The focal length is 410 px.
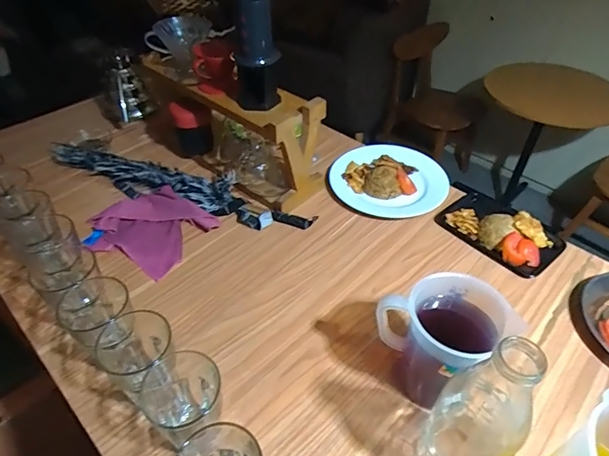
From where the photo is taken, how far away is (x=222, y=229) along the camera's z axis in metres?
0.83

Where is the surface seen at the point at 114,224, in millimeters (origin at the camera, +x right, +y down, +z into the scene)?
(-374, -6, 812)

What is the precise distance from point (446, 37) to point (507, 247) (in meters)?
2.09

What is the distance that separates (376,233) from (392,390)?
1.057 ft

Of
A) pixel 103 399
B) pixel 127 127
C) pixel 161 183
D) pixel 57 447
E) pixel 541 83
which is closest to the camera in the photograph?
pixel 103 399

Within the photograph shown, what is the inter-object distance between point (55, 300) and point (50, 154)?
561mm

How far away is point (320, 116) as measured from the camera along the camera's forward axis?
2.580 ft

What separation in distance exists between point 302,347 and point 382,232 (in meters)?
0.30

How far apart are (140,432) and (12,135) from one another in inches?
34.46

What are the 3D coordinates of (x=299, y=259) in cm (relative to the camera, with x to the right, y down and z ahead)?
(-1.0, 5.8, 77.3)

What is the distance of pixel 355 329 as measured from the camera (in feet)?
2.18

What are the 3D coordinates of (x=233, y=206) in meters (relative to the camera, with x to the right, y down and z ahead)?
(-0.148, -0.044, 0.865)

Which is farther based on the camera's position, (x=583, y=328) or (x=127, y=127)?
(x=127, y=127)

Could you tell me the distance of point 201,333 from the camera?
0.66m

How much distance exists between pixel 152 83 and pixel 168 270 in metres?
0.62

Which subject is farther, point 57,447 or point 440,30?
point 440,30

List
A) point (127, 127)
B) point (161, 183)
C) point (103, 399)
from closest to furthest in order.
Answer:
point (103, 399) → point (161, 183) → point (127, 127)

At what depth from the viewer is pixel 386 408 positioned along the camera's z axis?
57.1 centimetres

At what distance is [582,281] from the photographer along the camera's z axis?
720mm

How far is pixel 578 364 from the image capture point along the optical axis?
62.2 centimetres

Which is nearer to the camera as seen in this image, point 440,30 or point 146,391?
point 146,391

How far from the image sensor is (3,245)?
775mm

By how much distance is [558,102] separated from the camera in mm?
1897
